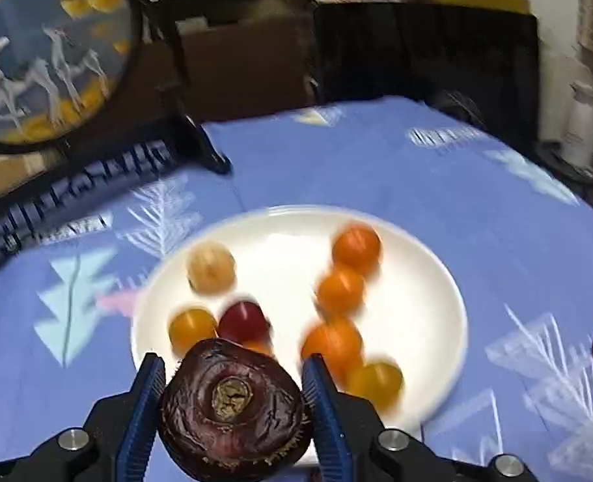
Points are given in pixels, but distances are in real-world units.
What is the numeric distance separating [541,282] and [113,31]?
56.3 cm

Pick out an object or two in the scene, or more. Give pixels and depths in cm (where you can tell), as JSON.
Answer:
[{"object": "dark brown water chestnut", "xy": [235, 414]}, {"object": "black stand", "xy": [23, 39], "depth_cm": 34.2}, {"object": "white plate", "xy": [427, 293], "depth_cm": 31.8}]

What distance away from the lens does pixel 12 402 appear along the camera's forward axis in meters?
0.253

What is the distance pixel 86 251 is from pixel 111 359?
18.2cm

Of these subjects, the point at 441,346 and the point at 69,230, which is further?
the point at 69,230

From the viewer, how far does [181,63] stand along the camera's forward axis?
517 mm

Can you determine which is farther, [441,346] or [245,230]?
[245,230]

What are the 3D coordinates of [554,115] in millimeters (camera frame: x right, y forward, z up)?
(1045, 1299, 502)

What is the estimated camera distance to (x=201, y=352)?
4.26 inches

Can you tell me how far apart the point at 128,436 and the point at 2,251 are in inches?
18.61

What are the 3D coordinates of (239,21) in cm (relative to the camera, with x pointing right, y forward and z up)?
(-15.5, 113.1, 70.0)

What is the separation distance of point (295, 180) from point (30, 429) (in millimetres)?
421

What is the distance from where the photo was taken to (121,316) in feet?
1.097

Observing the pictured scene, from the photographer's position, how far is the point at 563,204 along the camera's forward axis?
1.409ft

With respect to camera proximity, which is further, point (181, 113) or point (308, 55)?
point (308, 55)

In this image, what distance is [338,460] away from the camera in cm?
7.8

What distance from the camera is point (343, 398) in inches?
3.80

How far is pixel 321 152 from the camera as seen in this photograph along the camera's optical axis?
58.8 centimetres
